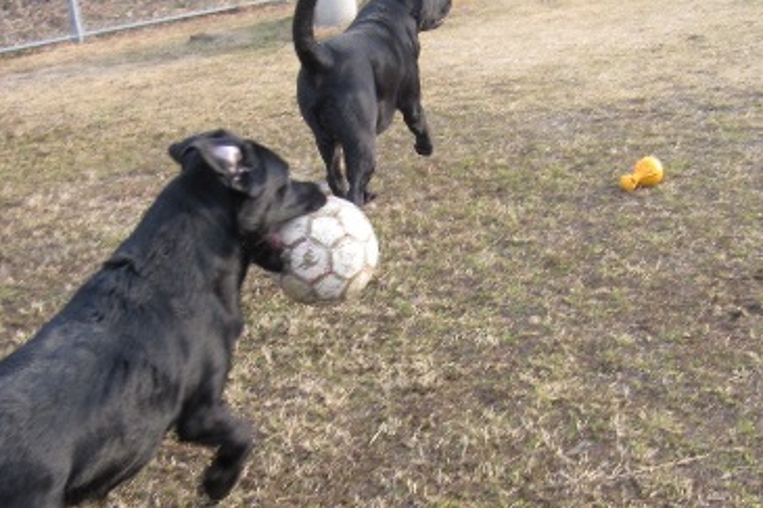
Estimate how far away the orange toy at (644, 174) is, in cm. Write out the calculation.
Opposite edges: (620, 177), (664, 177)
True size ≈ 20.2 cm
Apparent size = 664 - 620 = 44 px
Focal length ≈ 1100 px
Distance from the camera = focal length × true size / apparent size = 1100 × 20.2 / 44 = 505.0 cm
